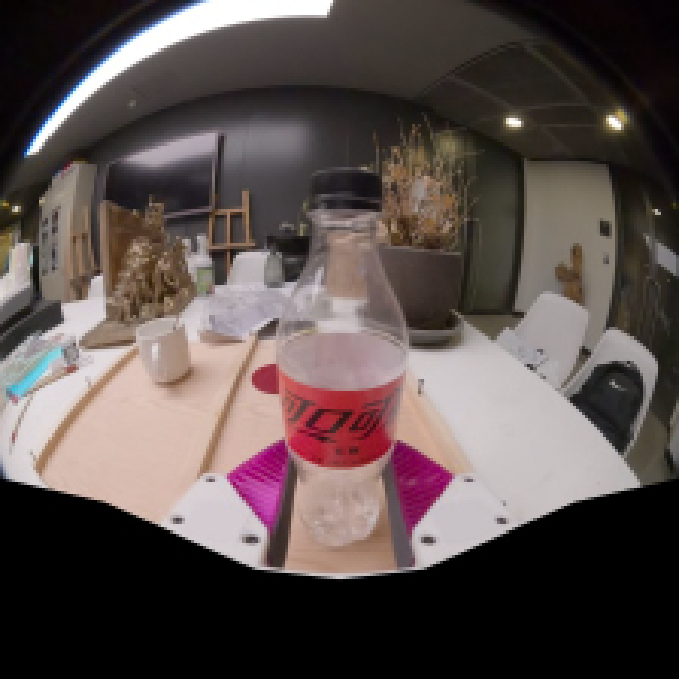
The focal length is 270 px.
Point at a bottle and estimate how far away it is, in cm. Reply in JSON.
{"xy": [344, 334], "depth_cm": 8.7}
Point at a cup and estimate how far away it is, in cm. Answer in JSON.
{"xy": [165, 347], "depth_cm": 33.0}
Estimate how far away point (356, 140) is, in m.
2.09
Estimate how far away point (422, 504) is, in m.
0.08
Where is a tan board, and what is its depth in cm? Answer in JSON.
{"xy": [134, 444], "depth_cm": 22.8}
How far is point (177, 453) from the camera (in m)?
0.24
